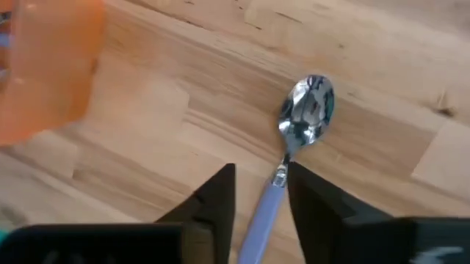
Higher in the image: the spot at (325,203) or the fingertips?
the fingertips
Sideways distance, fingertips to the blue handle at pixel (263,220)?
0.008 metres right
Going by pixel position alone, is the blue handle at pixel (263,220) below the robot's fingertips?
yes
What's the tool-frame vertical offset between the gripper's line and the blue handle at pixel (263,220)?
0.072 metres down
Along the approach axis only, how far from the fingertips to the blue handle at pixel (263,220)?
0.052 metres
